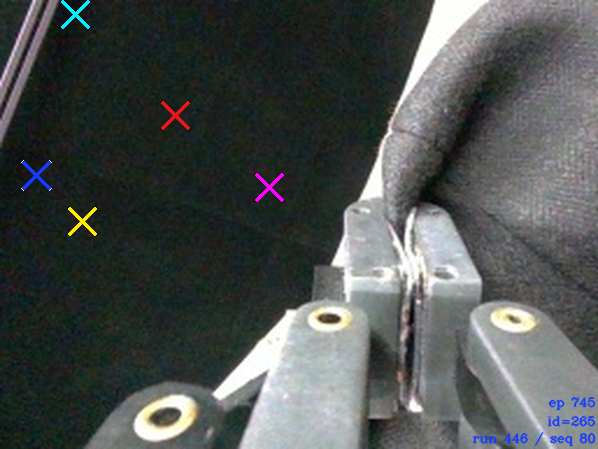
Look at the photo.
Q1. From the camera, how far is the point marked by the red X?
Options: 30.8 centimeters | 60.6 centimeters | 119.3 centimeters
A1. 119.3 centimeters

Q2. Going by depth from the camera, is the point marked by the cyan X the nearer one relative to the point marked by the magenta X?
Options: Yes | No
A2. Yes

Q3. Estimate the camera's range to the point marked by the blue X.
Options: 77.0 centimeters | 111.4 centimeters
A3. 111.4 centimeters

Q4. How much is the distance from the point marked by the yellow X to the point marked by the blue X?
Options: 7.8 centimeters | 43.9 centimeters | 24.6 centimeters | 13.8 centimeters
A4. 13.8 centimeters

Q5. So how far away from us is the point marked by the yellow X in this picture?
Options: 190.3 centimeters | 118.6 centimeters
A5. 118.6 centimeters

